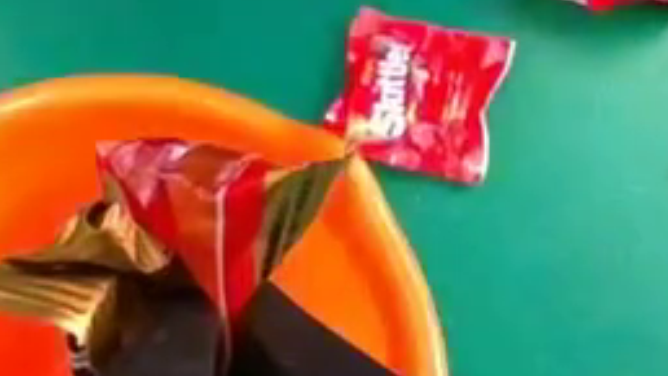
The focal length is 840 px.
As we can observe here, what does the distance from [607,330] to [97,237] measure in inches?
11.77

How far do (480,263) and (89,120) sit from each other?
19.3 cm

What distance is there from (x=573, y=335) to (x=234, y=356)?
0.964 feet

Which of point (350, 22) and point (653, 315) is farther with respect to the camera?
point (350, 22)

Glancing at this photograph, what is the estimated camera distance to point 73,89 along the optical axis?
0.770 feet

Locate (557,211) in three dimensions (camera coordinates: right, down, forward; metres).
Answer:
(0.092, 0.010, 0.389)

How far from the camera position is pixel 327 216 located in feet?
0.767

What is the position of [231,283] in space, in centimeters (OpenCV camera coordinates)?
(-1.2, 1.1, 10.0)

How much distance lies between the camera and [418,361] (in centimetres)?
21.1

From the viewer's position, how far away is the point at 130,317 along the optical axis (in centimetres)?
10.3

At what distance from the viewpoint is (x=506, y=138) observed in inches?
15.88

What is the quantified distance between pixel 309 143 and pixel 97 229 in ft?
0.417

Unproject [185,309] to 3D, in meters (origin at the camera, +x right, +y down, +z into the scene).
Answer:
(-0.017, 0.014, 0.095)

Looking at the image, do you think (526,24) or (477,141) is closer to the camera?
(477,141)

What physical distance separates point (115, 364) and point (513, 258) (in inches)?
12.32

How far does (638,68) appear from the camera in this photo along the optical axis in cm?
43.0

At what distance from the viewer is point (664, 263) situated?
0.384 meters

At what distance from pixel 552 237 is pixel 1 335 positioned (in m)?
0.231

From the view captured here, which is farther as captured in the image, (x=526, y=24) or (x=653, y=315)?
(x=526, y=24)

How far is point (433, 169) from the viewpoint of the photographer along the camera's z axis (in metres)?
0.385

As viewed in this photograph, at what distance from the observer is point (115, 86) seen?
0.237 m
